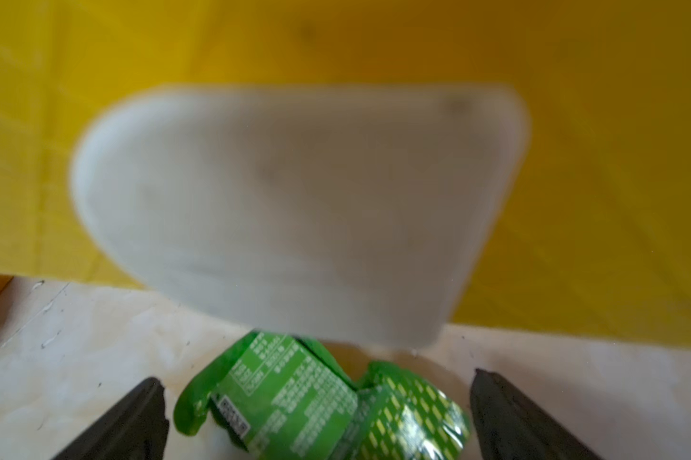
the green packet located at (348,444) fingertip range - 1.8cm
